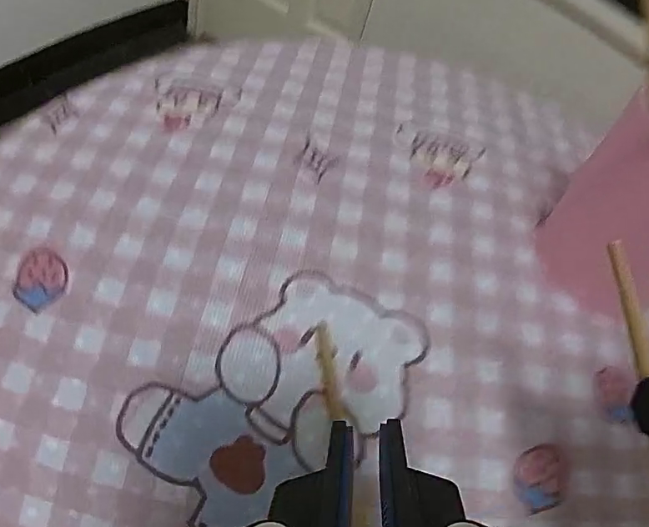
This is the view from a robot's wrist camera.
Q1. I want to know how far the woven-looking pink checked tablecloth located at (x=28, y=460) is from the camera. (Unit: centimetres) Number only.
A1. 15.5

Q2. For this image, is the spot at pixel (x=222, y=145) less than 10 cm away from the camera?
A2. no

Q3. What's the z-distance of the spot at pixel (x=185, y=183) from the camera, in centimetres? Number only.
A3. 24.7

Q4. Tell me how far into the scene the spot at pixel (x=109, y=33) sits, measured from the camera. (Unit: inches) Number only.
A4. 56.0

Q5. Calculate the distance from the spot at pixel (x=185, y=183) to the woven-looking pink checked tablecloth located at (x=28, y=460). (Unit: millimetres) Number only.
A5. 147

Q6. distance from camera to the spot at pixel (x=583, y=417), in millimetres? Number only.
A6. 206

